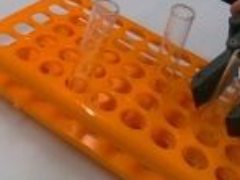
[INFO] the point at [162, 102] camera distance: 0.254 meters.
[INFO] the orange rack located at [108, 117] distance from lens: 0.230 meters.
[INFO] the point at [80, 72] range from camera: 0.232 meters.
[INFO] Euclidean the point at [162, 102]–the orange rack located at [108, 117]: 0.045 meters.
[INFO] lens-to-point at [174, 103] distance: 0.256 meters.
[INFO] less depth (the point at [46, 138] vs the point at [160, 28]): The point at [46, 138].
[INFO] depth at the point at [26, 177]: 0.238 meters.
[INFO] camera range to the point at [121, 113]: 0.237 meters.
